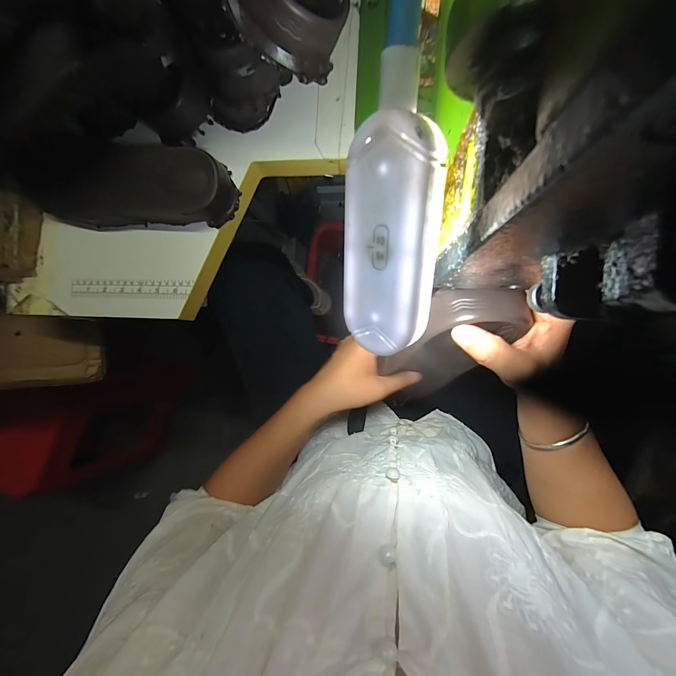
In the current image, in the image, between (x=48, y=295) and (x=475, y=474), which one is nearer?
(x=475, y=474)

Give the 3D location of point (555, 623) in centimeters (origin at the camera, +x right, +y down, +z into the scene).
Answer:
(12.8, 16.8, 18.1)

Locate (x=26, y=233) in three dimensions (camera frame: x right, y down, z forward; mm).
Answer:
(-427, -143, 421)

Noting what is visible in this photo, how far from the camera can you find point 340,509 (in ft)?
0.784

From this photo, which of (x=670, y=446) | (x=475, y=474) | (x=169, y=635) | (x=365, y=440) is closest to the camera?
(x=169, y=635)

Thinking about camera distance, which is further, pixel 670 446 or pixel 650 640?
pixel 670 446

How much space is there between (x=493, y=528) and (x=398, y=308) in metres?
0.215

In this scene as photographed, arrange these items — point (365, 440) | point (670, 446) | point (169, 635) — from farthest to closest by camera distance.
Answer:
1. point (670, 446)
2. point (365, 440)
3. point (169, 635)

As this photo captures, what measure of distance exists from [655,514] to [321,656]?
79.6cm

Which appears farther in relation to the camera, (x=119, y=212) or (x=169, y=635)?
(x=119, y=212)

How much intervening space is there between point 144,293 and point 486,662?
477mm

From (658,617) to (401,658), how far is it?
191 mm

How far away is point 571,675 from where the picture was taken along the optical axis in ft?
0.526

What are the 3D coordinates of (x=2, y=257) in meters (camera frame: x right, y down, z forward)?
(-0.460, -0.111, 0.421)

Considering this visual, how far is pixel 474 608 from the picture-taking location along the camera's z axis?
189mm

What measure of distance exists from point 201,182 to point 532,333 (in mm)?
380

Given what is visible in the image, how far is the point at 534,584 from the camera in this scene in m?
0.198

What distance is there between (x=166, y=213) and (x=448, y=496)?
0.436 meters

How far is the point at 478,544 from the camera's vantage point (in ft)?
0.721

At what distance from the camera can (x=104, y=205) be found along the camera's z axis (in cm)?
38.9

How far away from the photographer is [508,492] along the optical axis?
16.07 inches

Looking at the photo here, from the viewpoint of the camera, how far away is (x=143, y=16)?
258 millimetres

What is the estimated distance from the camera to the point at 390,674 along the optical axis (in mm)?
166
